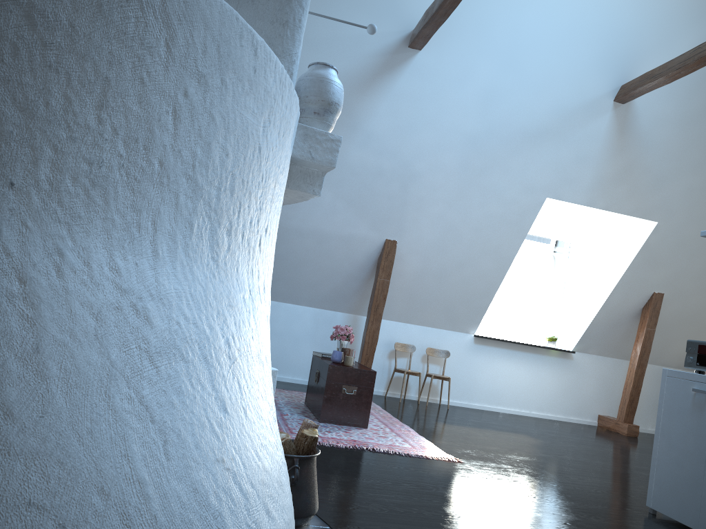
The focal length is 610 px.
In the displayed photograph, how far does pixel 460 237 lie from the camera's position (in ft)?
23.3

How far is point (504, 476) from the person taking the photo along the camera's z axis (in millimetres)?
4232

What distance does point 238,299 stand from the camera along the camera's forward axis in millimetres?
1546

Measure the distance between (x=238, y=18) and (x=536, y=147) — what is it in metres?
5.48

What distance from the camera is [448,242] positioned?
7.12 metres

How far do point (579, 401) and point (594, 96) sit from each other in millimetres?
4239

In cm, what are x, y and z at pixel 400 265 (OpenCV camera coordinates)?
(56, 1, 729)

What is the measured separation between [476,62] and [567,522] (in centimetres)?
418

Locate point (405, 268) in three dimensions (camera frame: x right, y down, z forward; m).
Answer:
(0.62, 0.05, 7.33)

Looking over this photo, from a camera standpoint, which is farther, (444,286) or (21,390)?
(444,286)

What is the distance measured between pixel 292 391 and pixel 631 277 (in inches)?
173

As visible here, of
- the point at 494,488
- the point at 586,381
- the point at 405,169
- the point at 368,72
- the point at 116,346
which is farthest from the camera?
the point at 586,381

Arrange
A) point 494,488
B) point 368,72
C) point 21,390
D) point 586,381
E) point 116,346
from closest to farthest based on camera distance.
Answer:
point 21,390 < point 116,346 < point 494,488 < point 368,72 < point 586,381

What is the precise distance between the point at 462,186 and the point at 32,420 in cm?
611

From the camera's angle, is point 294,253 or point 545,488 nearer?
point 545,488

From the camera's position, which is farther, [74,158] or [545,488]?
[545,488]

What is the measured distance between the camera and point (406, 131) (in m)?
6.25

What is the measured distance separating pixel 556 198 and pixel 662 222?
138cm

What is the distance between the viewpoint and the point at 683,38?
230 inches

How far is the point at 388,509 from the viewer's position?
3058 mm

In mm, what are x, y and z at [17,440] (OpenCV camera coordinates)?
(-479, 252, 873)

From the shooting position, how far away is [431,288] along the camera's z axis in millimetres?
7541

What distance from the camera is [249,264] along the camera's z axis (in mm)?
1677
